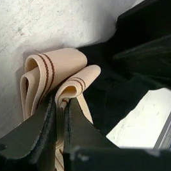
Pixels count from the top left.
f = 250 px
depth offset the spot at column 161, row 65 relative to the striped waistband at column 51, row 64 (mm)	37
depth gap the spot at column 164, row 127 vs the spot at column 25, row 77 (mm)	301
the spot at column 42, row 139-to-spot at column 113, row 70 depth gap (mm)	108
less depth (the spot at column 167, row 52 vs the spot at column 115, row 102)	spot at column 167, row 52
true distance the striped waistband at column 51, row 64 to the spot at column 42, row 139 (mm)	57
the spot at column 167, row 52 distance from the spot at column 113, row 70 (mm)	46
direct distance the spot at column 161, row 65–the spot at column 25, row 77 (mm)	91
